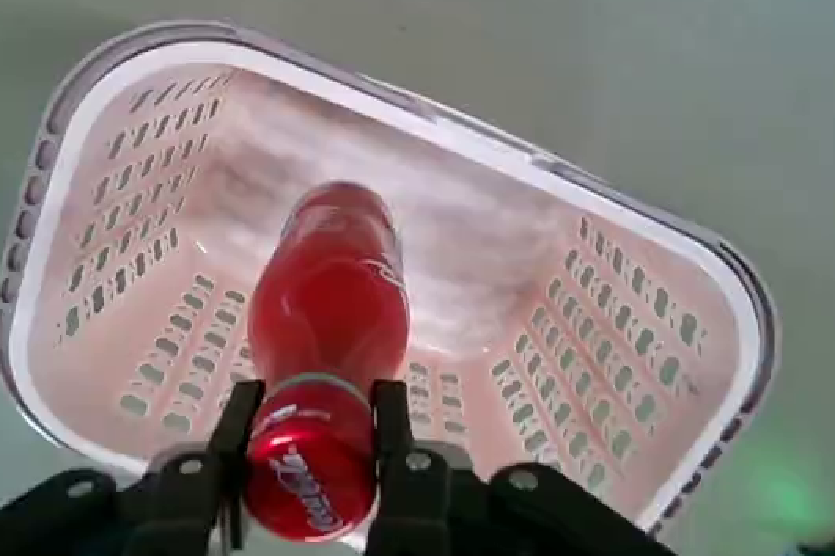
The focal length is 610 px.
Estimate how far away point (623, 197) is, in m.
0.208
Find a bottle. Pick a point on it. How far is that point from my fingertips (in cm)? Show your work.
Where the fingertips would meet: pixel (324, 405), depth ≈ 15.6 cm
Bottle: pixel (331, 300), depth ≈ 17.0 cm
Ahead = object depth − fingertip depth = 17.0 − 15.6 = 1.4 cm
Right of the fingertips ≈ 0.1 cm
Down from the fingertips ≈ -2.4 cm
Total distance = √(ahead² + right² + down²) = √(1.4² + 0.1² + (-2.4)²) = 2.8 cm
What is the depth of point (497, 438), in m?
0.345
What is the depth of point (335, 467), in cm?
11.9
